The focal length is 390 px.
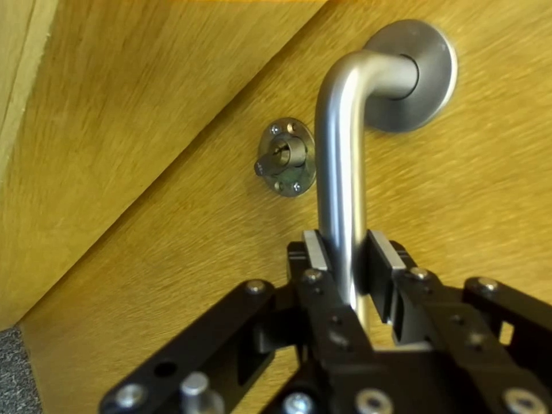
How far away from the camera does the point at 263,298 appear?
116mm

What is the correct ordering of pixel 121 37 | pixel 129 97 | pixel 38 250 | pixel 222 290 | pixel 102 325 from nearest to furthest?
pixel 121 37
pixel 129 97
pixel 222 290
pixel 38 250
pixel 102 325

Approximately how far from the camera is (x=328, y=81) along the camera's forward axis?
0.152 meters

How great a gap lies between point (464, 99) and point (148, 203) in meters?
0.283

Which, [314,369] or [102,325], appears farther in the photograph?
[102,325]

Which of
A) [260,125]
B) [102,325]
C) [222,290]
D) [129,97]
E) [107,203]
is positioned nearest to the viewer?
[129,97]

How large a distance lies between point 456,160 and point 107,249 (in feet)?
1.289

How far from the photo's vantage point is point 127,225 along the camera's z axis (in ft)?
1.319

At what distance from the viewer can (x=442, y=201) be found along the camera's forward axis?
180 millimetres

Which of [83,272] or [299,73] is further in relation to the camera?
[83,272]

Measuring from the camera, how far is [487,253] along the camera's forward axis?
0.563 feet

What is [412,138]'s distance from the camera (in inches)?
7.28

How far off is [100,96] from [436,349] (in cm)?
17.7

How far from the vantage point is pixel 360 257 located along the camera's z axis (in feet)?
0.518

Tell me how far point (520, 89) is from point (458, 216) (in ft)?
0.184

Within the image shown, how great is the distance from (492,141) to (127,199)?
0.293 meters

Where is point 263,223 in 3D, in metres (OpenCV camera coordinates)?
(-0.009, 0.011, 0.263)

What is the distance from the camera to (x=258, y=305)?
11.2 cm

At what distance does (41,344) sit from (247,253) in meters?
0.681

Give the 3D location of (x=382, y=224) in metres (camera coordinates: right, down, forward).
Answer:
(0.054, 0.009, 0.203)

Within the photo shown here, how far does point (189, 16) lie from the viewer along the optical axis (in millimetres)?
163

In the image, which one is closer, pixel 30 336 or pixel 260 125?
pixel 260 125

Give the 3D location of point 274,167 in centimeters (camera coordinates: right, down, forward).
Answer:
(-0.1, -2.3, 22.9)
